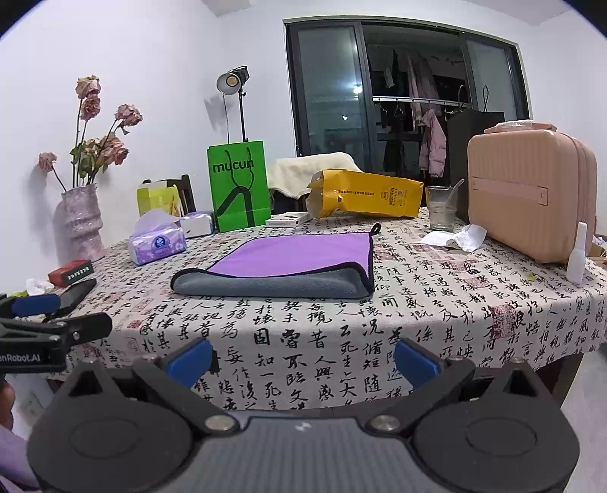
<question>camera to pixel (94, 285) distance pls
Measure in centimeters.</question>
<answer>47.2 cm</answer>
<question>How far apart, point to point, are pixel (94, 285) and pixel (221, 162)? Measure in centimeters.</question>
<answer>50.0 cm</answer>
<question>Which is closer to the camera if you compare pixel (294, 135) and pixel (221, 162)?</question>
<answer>pixel (221, 162)</answer>
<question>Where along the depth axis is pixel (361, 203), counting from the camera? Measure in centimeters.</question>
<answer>72.7 cm</answer>
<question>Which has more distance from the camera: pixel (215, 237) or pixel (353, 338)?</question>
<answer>pixel (215, 237)</answer>
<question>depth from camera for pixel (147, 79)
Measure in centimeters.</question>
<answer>98.0 cm</answer>
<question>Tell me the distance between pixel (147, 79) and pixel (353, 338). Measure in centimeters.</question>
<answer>149.0 cm</answer>
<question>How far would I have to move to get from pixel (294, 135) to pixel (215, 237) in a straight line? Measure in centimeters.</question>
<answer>166.7 cm</answer>
